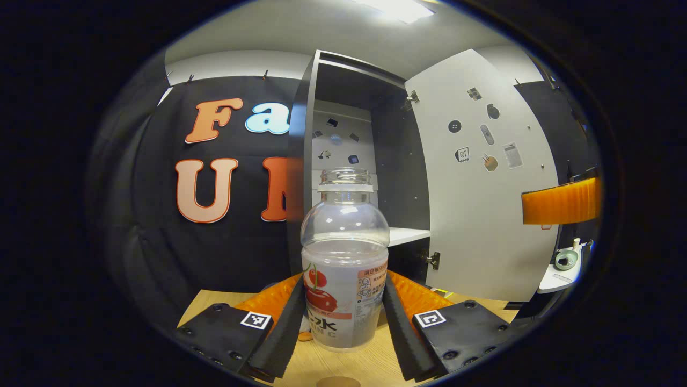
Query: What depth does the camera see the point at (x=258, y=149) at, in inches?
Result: The camera is 26.1 in from the point at (x=258, y=149).
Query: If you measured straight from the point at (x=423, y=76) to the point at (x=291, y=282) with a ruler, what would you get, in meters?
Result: Best guess: 0.687 m.
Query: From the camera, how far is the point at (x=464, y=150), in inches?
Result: Close to 13.1 in.
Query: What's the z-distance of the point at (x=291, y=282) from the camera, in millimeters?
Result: I'd estimate 115 mm.
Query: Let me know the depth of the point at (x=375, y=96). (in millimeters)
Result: It's 576 mm away.
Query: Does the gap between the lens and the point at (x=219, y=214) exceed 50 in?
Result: no
